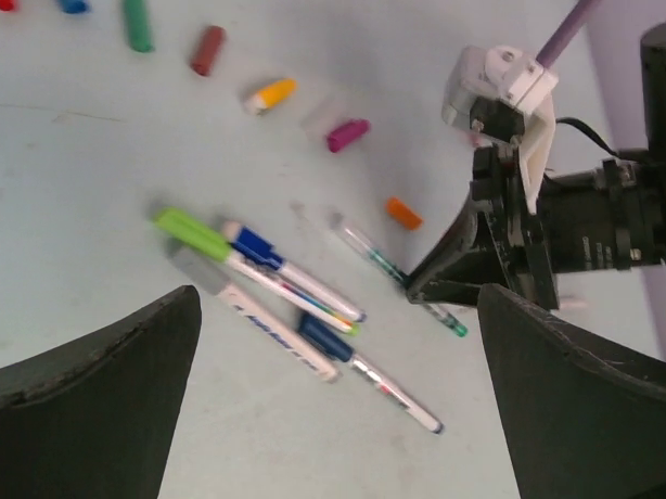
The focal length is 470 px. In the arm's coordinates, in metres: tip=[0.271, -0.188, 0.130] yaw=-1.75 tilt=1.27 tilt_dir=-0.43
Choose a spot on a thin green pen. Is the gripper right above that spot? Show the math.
Thin green pen: at (348, 232)
Spot straight below the gripper: (191, 327)
Offset right in the picture ~ 0.104 m
Offset up in the picture ~ 0.073 m
Picture right, in the arm's axes = (cos(yaw), sin(yaw)) = (cos(-1.75), sin(-1.75)) = (-0.178, -0.984)
Picture up, in the arm's axes = (-sin(yaw), cos(yaw)) = (0.984, -0.178)
Move = offset right * picture right + offset up * picture up = 0.104 * (-0.178, -0.984) + 0.073 * (0.984, -0.178) = (0.053, -0.115) m
Target = tip + move = (0.271, -0.188) + (0.053, -0.115) = (0.324, -0.303) m
Length of the move = sqrt(0.053**2 + (-0.115)**2) = 0.127 m
Lined up (within 0.02 m)? 0.127 >= 0.02, so no
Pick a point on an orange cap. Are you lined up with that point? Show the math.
Orange cap: at (409, 219)
Spot straight below the gripper: (191, 327)
Offset right in the picture ~ 0.158 m
Offset up in the picture ~ 0.092 m
Picture right, in the arm's axes = (cos(yaw), sin(yaw)) = (cos(-1.75), sin(-1.75)) = (-0.178, -0.984)
Picture up, in the arm's axes = (-sin(yaw), cos(yaw)) = (0.984, -0.178)
Move = offset right * picture right + offset up * picture up = 0.158 * (-0.178, -0.984) + 0.092 * (0.984, -0.178) = (0.062, -0.172) m
Target = tip + move = (0.271, -0.188) + (0.062, -0.172) = (0.333, -0.360) m
Length of the move = sqrt(0.062**2 + (-0.172)**2) = 0.183 m
Lined up (within 0.02 m)? 0.183 >= 0.02, so no
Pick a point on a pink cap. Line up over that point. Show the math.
Pink cap: at (348, 132)
Spot straight below the gripper: (191, 327)
Offset right in the picture ~ 0.095 m
Offset up in the picture ~ 0.142 m
Picture right, in the arm's axes = (cos(yaw), sin(yaw)) = (cos(-1.75), sin(-1.75)) = (-0.178, -0.984)
Picture up, in the arm's axes = (-sin(yaw), cos(yaw)) = (0.984, -0.178)
Move = offset right * picture right + offset up * picture up = 0.095 * (-0.178, -0.984) + 0.142 * (0.984, -0.178) = (0.123, -0.119) m
Target = tip + move = (0.271, -0.188) + (0.123, -0.119) = (0.394, -0.307) m
Length of the move = sqrt(0.123**2 + (-0.119)**2) = 0.171 m
Lined up before the move (within 0.02 m)? 0.171 >= 0.02, so no
